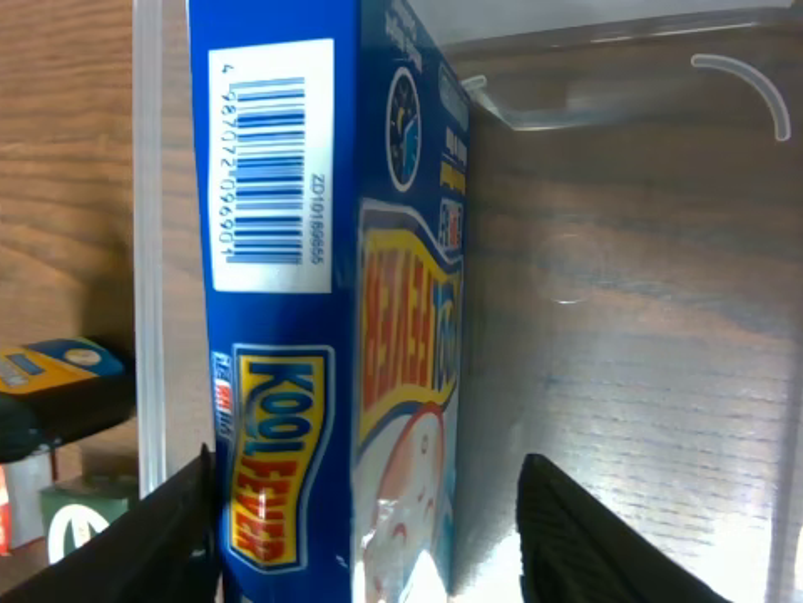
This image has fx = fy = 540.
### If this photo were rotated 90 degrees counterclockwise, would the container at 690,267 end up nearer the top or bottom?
top

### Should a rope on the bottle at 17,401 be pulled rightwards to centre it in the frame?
yes

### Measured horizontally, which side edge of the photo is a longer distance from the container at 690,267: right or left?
left

